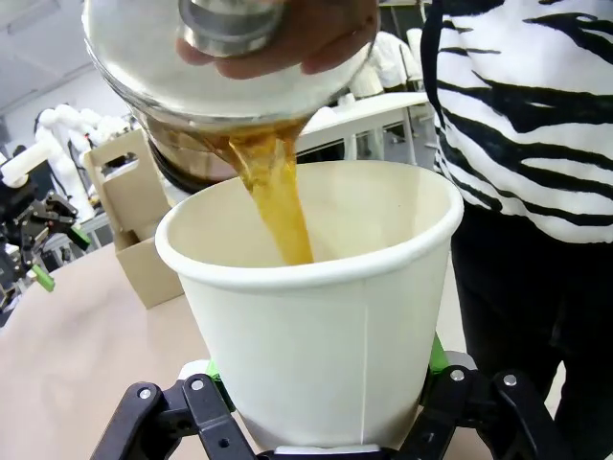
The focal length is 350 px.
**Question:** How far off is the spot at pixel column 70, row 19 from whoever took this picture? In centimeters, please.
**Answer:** I'd say 287.1 centimeters.

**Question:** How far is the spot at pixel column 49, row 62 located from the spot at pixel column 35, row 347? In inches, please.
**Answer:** I get 215.8 inches.

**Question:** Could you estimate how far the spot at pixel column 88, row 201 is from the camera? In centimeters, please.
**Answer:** Around 184.1 centimeters.

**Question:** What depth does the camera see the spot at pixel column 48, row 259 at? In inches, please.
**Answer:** I'd estimate 67.9 inches.

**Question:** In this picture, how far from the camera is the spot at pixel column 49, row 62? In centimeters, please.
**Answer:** Around 367.9 centimeters.

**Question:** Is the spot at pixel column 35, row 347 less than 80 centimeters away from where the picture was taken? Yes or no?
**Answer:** yes

